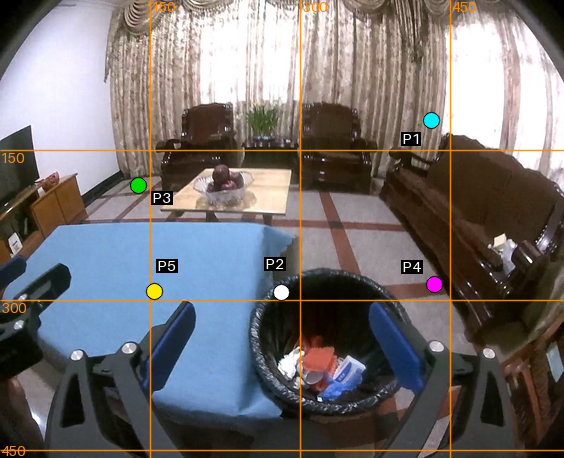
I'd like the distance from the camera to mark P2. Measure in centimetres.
~46.2 centimetres.
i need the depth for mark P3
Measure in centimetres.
~264.0 centimetres.
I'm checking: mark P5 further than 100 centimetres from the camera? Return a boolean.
False
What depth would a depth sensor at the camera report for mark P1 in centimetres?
~207.9 centimetres.
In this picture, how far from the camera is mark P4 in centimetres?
~115.9 centimetres.
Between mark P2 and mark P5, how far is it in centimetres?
~32.8 centimetres.
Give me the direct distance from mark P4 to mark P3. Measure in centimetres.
~367.7 centimetres.
